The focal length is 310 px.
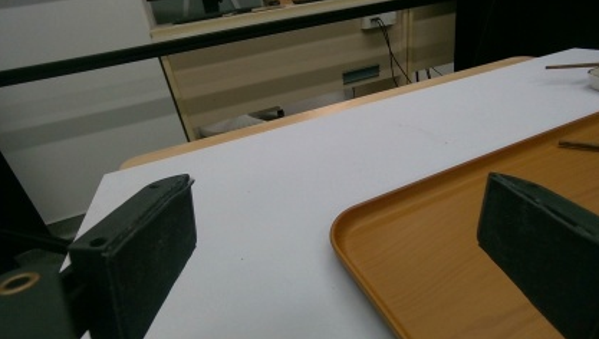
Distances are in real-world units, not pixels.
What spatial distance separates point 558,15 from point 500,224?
4.514 feet

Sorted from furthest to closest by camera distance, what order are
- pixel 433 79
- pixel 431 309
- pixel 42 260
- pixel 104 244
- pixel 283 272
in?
pixel 42 260 > pixel 433 79 > pixel 283 272 > pixel 431 309 > pixel 104 244

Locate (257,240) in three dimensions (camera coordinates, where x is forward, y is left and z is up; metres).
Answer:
(0.235, 0.031, -0.054)

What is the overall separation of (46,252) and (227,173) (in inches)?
50.37

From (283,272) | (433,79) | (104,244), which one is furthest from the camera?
(433,79)

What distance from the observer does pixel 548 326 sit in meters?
0.146

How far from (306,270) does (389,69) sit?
5.127 feet

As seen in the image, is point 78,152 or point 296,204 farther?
point 78,152

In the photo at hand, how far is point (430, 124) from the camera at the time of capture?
371mm

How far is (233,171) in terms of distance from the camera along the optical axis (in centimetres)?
33.9

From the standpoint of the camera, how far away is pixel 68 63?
87.5 cm

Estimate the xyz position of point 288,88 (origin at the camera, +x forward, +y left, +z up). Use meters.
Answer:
(1.459, 0.053, 0.380)

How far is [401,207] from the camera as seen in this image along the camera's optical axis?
23.8 cm

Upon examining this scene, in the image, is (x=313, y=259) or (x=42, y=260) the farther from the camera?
(x=42, y=260)

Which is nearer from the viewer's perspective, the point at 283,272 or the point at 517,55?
the point at 283,272

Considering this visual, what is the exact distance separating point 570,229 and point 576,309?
0.017 meters

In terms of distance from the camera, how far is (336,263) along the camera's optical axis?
204 millimetres

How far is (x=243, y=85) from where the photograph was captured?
1.386 meters

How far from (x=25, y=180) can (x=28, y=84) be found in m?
0.376

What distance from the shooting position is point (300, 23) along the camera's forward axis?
3.490 ft

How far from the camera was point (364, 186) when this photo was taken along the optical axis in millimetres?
277

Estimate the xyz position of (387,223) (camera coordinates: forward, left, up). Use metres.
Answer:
(0.226, -0.064, -0.039)

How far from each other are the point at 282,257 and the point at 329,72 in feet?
4.563
